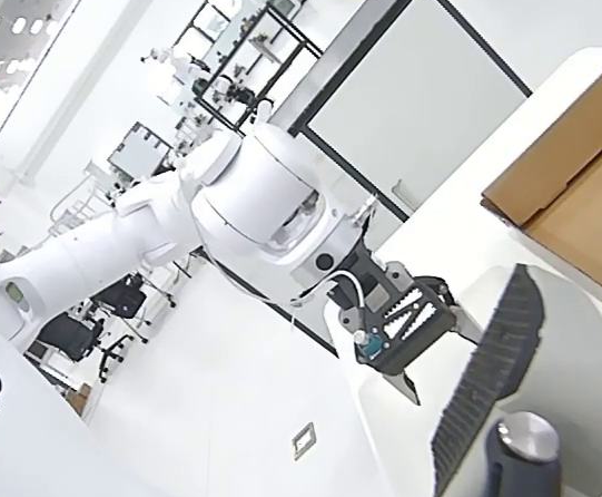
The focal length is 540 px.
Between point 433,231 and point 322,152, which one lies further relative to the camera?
point 322,152

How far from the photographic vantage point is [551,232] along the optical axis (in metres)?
0.652

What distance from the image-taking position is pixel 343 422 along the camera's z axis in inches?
79.85

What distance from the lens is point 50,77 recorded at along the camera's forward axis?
18.831 feet

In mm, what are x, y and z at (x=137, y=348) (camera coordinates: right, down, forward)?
(-1539, 916, 4722)

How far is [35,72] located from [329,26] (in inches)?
125.86

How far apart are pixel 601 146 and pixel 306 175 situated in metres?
0.423

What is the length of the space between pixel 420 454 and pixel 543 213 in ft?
1.087

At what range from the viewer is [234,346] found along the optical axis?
3401mm

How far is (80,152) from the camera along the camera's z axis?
19.353ft

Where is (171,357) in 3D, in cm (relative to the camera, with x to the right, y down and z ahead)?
(-106.8, 86.9, 413.5)

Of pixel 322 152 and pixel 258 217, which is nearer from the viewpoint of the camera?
pixel 258 217

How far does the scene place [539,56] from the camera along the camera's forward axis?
2576mm

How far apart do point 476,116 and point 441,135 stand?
8.4 centimetres

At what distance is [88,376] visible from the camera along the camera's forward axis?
4411 mm

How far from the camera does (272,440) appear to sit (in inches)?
93.91

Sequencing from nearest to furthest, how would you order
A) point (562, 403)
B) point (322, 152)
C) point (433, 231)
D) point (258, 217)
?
point (562, 403) < point (258, 217) < point (433, 231) < point (322, 152)

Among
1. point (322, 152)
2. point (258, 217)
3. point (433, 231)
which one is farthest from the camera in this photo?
point (322, 152)

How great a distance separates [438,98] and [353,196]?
264 millimetres

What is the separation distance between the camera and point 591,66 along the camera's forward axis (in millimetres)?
833

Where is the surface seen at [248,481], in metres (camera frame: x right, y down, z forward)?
(-0.254, 1.044, 2.307)

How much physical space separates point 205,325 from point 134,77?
330.1 cm

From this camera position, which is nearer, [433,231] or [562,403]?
[562,403]
